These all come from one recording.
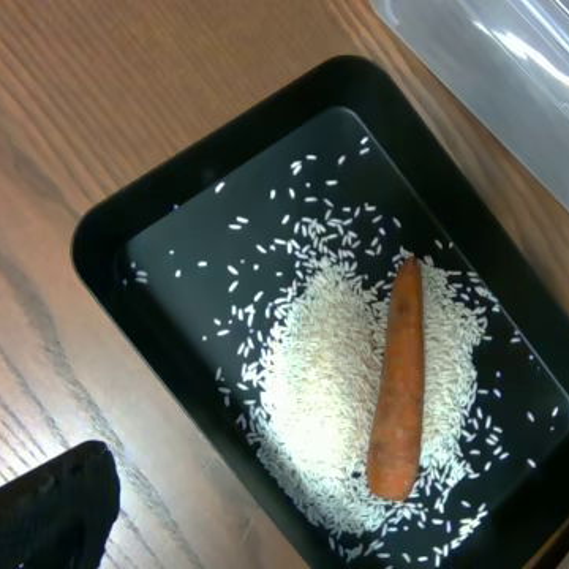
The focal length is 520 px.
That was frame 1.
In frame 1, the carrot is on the right.
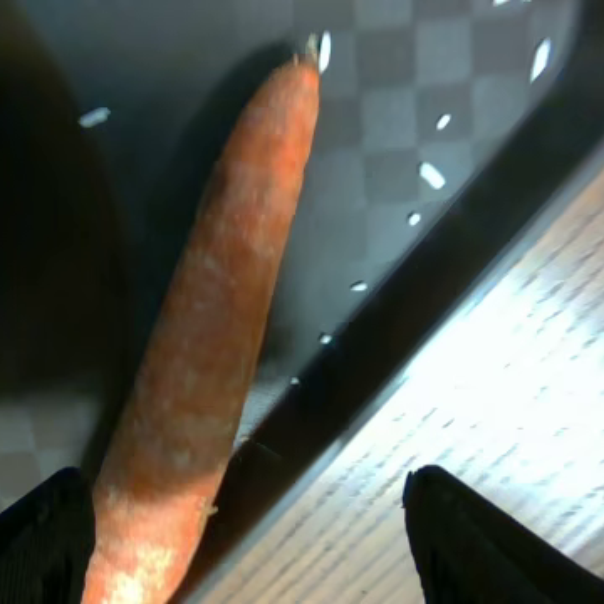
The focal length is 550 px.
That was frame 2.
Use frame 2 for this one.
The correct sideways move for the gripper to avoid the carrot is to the right.
